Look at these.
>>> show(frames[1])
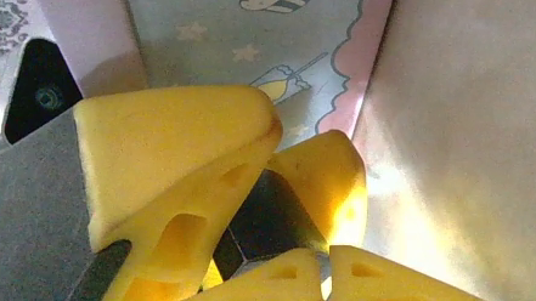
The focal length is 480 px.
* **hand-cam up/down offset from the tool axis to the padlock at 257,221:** 3 mm up
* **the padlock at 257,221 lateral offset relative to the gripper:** 14 mm left
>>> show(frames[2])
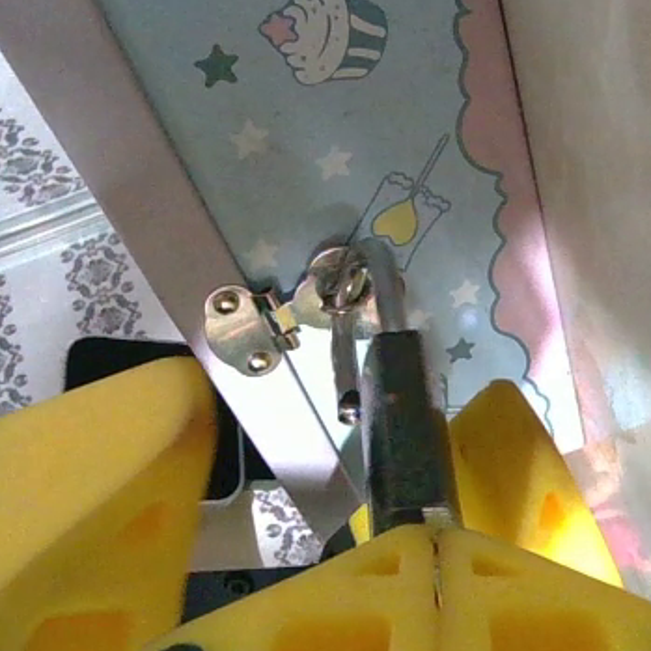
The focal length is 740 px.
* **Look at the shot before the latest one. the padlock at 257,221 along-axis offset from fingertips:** 11 mm
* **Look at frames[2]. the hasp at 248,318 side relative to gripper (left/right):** Left
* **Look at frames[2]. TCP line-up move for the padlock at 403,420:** 4 mm left, 10 mm up
